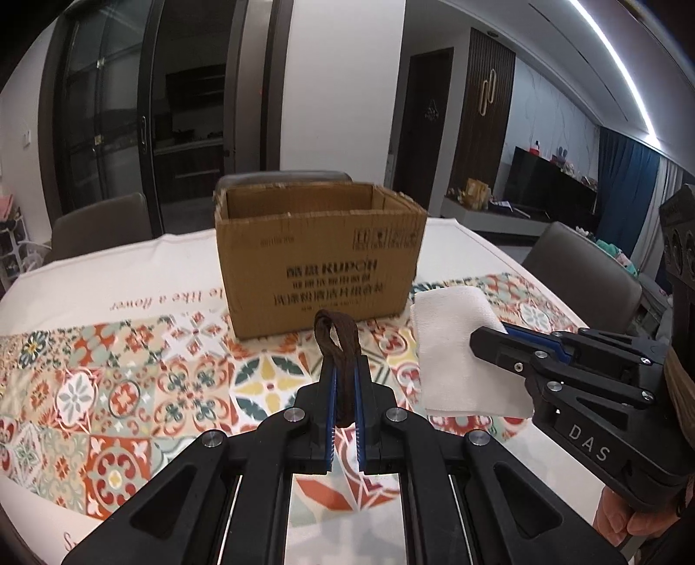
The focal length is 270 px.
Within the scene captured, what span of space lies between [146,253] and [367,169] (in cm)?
122.6

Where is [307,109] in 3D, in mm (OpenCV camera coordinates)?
(-183, -916, 1077)

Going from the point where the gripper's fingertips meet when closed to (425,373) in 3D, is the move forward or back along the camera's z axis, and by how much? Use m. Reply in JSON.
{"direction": "forward", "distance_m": 0.036}

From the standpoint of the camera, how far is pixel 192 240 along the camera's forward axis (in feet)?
1.692

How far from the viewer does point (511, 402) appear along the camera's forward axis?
0.420ft

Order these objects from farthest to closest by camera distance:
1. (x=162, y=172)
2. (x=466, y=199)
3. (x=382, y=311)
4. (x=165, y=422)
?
(x=162, y=172)
(x=466, y=199)
(x=382, y=311)
(x=165, y=422)

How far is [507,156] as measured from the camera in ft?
7.528

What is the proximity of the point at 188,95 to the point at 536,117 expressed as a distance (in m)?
4.242

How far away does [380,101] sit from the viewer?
1129 millimetres

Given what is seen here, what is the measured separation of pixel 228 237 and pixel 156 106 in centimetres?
377.4

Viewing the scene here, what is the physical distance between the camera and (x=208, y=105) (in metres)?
2.389

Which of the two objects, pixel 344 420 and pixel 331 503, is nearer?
pixel 344 420

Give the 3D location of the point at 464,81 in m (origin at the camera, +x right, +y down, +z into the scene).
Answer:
(1.147, -2.049, 1.751)

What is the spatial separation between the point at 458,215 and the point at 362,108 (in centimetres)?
151.8

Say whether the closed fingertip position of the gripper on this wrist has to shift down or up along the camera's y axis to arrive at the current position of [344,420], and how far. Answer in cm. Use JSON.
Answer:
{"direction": "down", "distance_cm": 2.2}

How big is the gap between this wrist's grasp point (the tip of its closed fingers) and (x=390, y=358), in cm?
19.3

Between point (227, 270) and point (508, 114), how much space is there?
3162mm

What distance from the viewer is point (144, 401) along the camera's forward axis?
21.5 centimetres

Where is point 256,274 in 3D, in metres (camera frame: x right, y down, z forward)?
(-0.089, -0.021, 0.259)

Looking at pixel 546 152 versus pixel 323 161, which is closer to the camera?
pixel 323 161

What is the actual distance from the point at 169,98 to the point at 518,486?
396.0cm

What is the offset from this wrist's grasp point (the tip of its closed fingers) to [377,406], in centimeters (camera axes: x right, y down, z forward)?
(1.2, 0.3, -4.5)

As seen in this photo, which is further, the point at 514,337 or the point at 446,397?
the point at 446,397

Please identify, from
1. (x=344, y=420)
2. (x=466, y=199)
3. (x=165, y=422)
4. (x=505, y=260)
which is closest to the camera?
(x=344, y=420)

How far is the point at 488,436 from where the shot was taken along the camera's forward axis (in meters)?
0.063

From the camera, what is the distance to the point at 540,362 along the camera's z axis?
0.094 metres

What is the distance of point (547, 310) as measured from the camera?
0.423 metres
